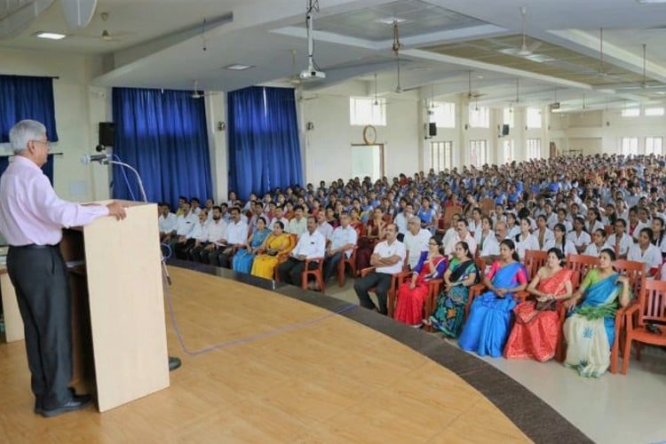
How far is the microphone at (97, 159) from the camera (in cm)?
248.6
